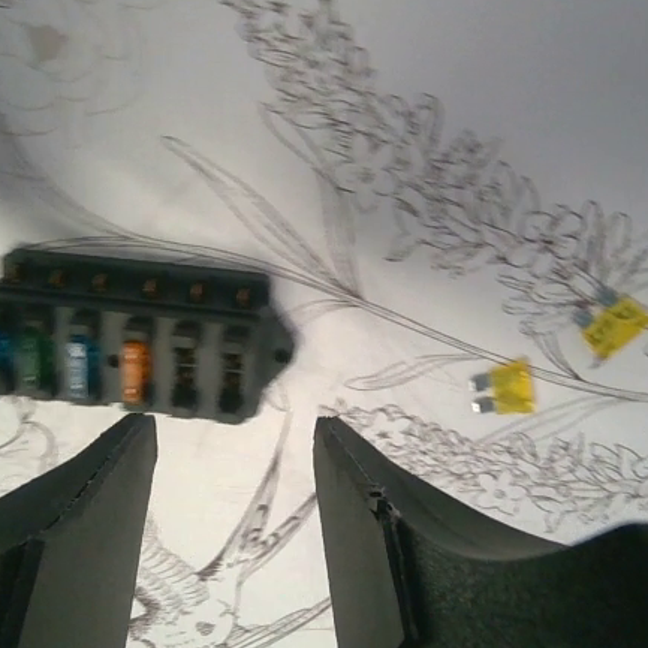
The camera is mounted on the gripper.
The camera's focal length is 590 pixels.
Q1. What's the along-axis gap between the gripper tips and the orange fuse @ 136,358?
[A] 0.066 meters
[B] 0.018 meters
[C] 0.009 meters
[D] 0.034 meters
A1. [D] 0.034 meters

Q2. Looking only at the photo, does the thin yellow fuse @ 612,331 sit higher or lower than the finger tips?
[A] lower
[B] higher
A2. [B] higher

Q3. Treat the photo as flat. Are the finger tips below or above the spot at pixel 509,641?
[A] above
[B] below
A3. [A] above

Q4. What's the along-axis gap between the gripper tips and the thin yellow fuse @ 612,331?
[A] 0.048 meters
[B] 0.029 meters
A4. [A] 0.048 meters

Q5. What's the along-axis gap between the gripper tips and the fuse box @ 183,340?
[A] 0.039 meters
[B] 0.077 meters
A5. [A] 0.039 meters

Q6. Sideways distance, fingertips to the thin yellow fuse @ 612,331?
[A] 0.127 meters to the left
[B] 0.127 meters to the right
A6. [B] 0.127 meters to the right

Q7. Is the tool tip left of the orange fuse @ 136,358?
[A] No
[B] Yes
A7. [A] No

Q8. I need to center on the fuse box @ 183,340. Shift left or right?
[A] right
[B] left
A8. [B] left

